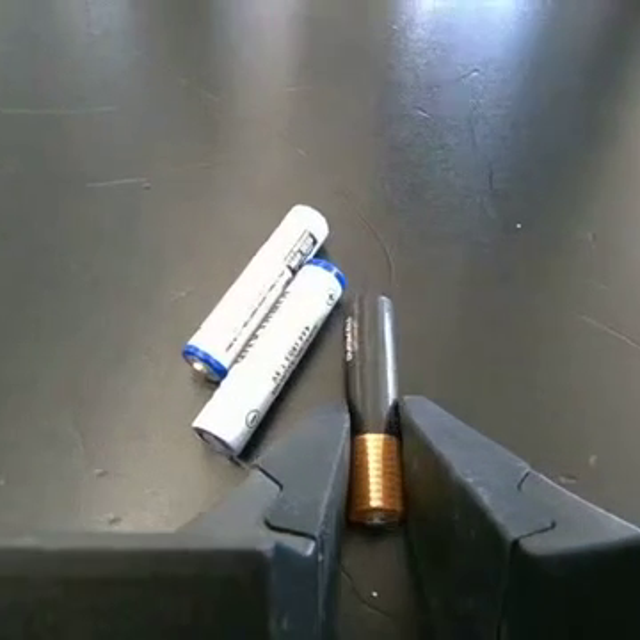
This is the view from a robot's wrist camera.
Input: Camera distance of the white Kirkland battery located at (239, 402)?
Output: 8.9 centimetres.
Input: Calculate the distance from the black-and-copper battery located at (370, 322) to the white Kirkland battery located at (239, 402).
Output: 2.9 centimetres.
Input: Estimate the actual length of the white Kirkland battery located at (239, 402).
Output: 3.7 centimetres.
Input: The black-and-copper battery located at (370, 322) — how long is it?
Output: 4.1 centimetres.
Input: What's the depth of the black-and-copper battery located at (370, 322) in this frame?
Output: 10.4 centimetres.
